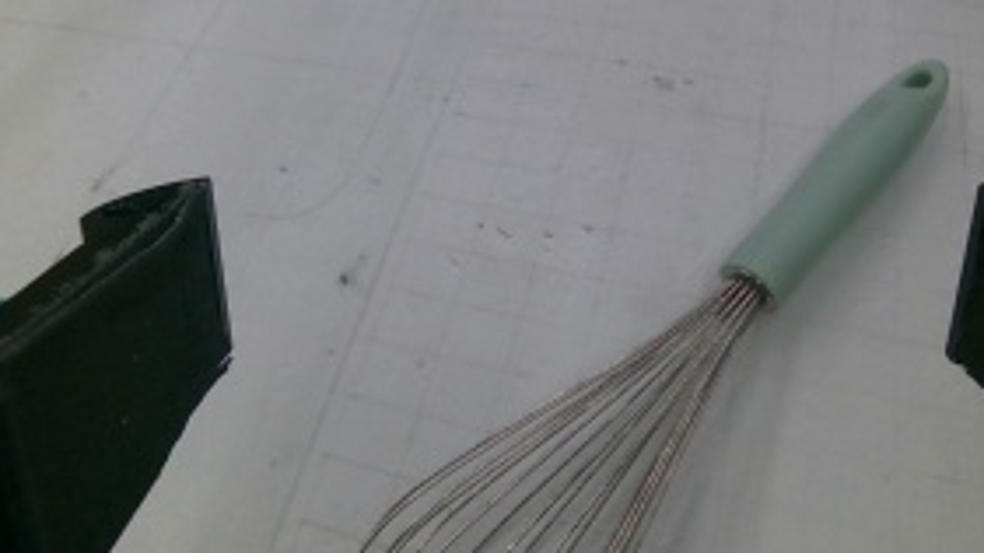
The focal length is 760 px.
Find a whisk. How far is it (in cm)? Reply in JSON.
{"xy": [530, 516], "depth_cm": 22.6}
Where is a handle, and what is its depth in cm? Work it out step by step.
Position in the image: (870, 145)
Edge pixels: (818, 156), (866, 197)
Size in the image = sqrt((866 - 818)^2 + (197 - 156)^2) = 63 px
Actual size: about 2.0 cm
Distance = focal length * actual size / size in the image = 760 * 2.0 / 63 = 24.1 cm
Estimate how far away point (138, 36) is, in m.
0.358
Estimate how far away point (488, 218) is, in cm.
28.4
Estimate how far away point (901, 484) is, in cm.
22.1
